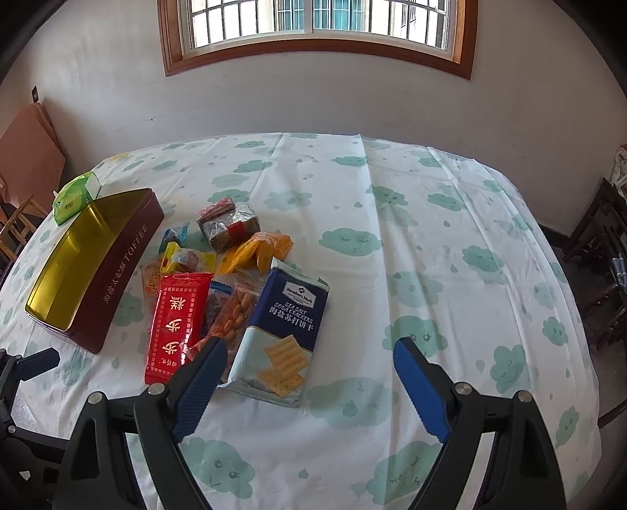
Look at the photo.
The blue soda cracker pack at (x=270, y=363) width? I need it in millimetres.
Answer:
55 mm.
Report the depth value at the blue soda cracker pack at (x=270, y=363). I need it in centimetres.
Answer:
16.4 cm.
